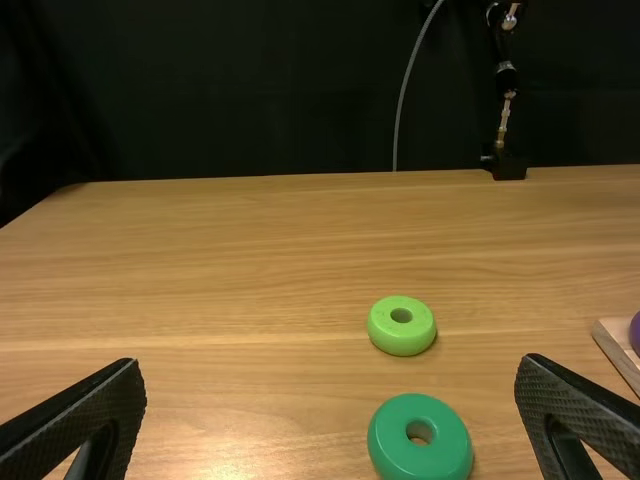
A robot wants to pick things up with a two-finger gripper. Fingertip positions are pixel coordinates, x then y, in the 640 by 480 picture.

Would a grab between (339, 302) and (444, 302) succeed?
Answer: No

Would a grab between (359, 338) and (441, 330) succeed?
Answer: Yes

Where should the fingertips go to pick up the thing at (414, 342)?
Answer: [[355, 325], [448, 337]]

